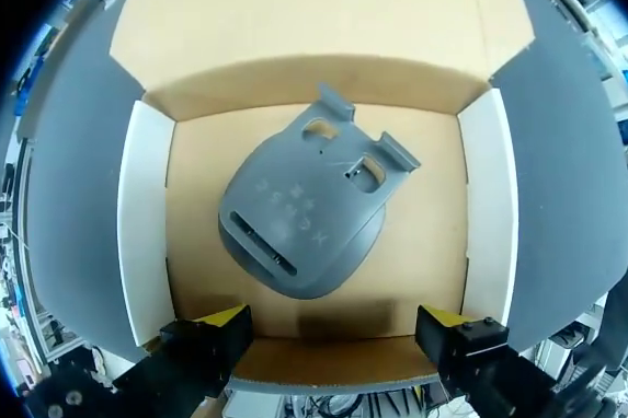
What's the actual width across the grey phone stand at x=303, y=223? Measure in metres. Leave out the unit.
0.076
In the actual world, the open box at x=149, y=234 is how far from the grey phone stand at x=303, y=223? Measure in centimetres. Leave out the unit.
9.8
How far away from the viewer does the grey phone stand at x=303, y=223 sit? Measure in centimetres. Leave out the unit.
10.4
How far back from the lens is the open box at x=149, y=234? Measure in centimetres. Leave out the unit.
10.7
